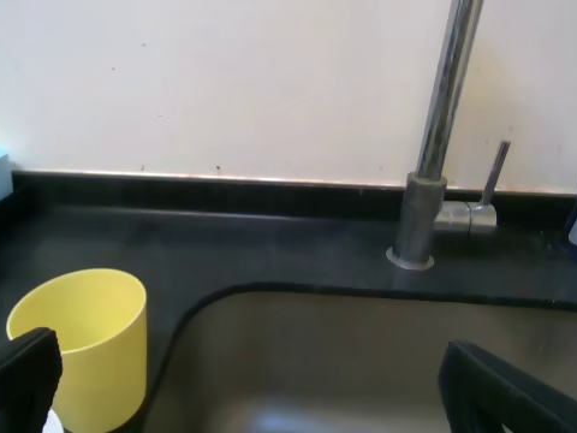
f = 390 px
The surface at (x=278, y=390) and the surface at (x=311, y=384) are 1.5 inches apart.
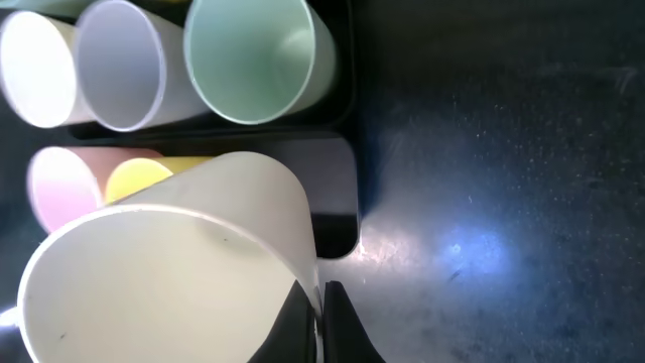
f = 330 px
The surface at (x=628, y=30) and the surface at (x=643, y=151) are 2.7 inches apart.
